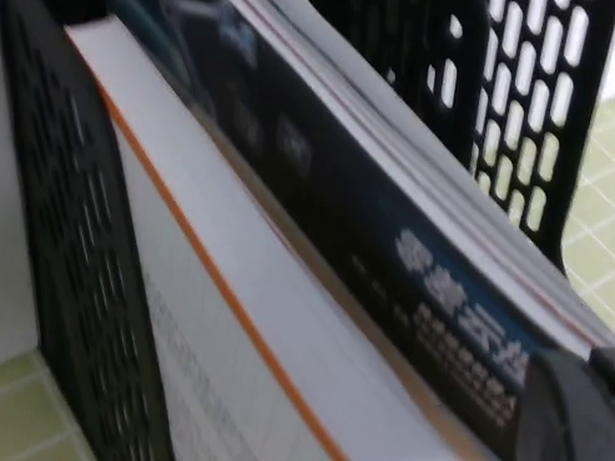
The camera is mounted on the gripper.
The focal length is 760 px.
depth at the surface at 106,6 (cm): 30
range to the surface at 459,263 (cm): 18
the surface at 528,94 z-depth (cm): 39
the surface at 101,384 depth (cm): 37
